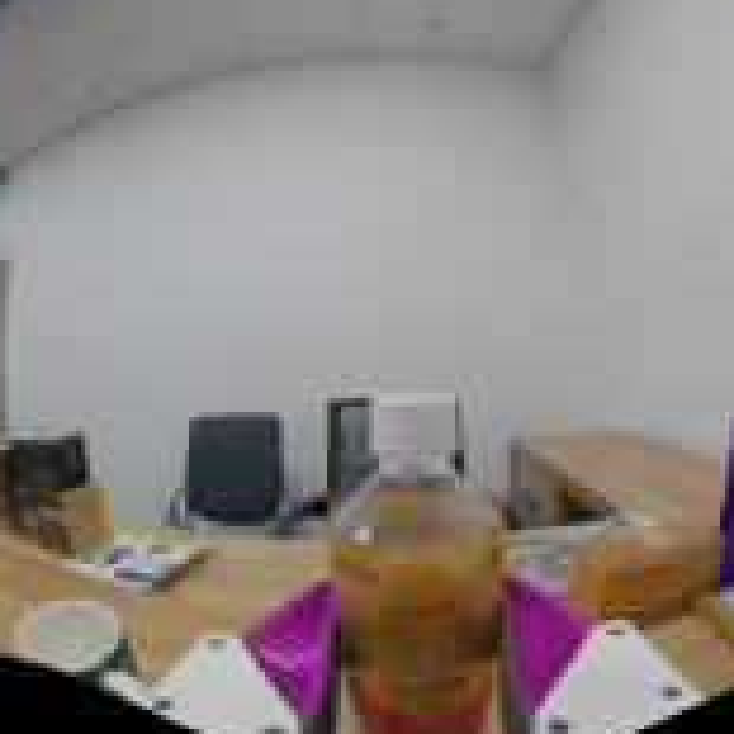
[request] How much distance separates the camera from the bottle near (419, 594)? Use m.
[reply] I'd say 0.093 meters.
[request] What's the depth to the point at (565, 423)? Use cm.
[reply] Roughly 154.6 centimeters from the viewpoint.
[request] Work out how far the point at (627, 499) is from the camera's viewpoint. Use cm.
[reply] Approximately 56.5 centimeters.
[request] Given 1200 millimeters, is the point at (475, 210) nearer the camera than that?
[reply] no
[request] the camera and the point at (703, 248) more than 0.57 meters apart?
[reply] yes
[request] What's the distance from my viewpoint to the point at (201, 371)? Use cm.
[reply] I'd estimate 157.1 centimeters.
